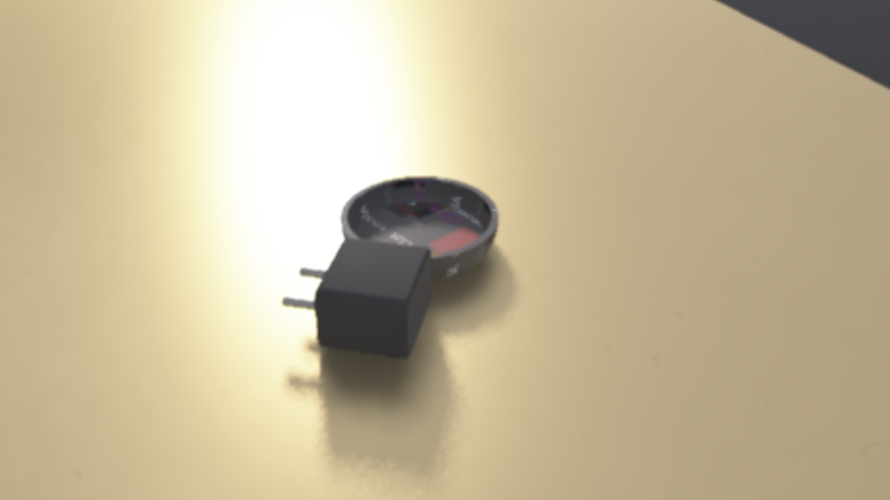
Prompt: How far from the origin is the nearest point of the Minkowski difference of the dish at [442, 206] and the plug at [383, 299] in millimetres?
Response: 5mm

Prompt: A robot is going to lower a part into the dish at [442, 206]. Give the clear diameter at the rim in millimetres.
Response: 59mm

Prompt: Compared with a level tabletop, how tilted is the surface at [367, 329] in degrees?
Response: 90 deg

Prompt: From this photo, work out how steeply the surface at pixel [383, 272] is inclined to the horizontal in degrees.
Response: 0 deg

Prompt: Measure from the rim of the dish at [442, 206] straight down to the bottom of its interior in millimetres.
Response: 11mm

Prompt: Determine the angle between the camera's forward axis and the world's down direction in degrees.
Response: 56 deg

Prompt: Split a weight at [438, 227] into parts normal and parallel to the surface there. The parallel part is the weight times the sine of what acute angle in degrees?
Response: 0 deg

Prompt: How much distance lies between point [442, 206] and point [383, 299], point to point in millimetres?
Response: 102mm

